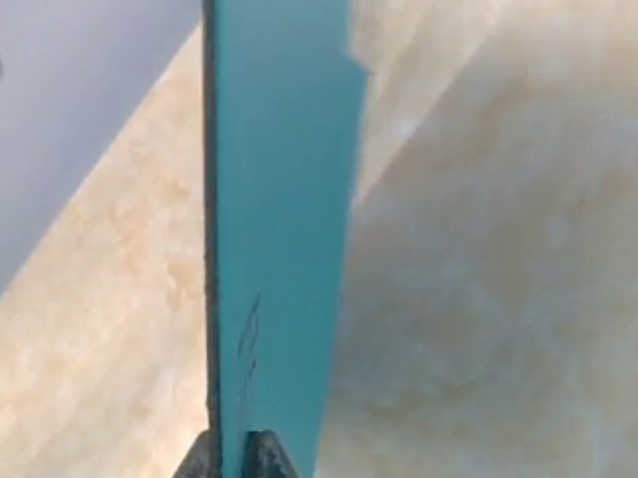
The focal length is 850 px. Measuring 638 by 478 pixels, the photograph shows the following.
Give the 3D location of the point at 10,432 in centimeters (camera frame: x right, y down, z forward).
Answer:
(-25.7, 16.1, 67.5)

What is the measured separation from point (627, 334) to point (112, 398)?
374 mm

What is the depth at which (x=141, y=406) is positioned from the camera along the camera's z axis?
60.6 centimetres

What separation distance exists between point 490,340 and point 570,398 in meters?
0.060

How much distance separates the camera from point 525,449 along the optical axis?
0.438m

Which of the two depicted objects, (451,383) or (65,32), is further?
(65,32)

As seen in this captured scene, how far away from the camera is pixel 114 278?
2.299 feet

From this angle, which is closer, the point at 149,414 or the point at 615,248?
the point at 615,248

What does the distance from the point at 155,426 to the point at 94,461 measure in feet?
0.198

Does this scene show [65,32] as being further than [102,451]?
Yes

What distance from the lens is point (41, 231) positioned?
87.4 centimetres

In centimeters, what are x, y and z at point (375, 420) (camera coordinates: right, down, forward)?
(3.3, 10.8, 49.6)

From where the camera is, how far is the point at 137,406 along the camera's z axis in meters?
0.608

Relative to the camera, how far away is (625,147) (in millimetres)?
504

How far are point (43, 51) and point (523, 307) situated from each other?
548 mm

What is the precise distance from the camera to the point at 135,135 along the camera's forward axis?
79.2 centimetres

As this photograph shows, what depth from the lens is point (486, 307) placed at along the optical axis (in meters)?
0.496
